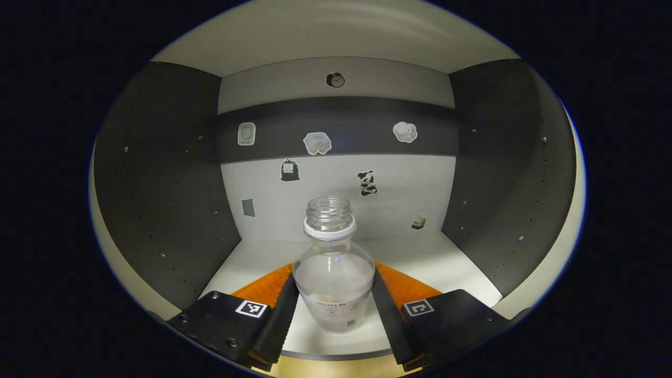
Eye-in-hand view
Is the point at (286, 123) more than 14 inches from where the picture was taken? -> No.
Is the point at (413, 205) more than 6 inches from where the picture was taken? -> Yes.
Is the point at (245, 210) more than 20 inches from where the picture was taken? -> No.
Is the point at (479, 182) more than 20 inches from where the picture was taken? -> No.
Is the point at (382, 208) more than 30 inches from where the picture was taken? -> No.
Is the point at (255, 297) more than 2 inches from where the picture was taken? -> Yes.
